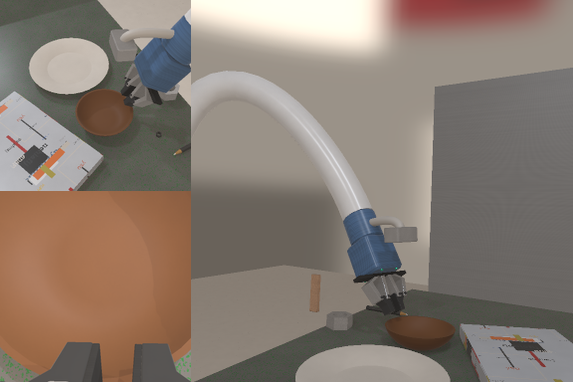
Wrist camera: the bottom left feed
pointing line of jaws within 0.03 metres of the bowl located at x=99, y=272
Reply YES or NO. YES
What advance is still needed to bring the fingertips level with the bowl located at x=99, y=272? 5.0 centimetres
